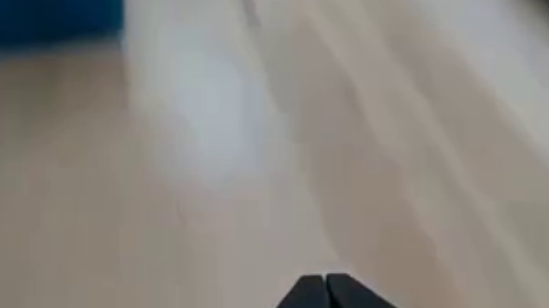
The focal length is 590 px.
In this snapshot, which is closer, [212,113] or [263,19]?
[212,113]

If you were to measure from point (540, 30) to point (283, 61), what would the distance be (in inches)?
7.52

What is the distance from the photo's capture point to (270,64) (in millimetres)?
416

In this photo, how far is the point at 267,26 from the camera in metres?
0.451

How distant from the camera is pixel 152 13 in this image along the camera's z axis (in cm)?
46.9

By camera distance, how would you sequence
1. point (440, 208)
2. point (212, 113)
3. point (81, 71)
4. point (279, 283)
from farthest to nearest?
point (81, 71) > point (212, 113) > point (440, 208) > point (279, 283)

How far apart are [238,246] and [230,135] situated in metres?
0.086

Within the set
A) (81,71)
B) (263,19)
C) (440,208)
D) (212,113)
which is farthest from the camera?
(263,19)

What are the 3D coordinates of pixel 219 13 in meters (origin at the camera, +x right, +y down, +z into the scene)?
(-0.043, -0.107, 0.465)

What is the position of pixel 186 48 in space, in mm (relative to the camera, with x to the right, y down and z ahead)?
(-64, -76, 432)

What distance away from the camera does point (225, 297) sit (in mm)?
278

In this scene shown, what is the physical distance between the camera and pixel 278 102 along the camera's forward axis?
1.264 feet

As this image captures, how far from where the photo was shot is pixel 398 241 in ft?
0.991

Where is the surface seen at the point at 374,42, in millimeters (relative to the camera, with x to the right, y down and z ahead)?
(72, -79, 435)

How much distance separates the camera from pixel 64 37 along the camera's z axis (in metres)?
0.444

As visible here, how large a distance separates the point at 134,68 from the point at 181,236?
0.516 ft

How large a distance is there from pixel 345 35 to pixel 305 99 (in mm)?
81

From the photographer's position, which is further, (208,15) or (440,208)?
(208,15)

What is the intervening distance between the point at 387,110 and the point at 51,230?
213mm

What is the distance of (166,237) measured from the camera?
0.305 m

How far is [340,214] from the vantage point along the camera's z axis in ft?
1.036

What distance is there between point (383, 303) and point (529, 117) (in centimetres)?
31.9

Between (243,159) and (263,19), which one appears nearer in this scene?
(243,159)
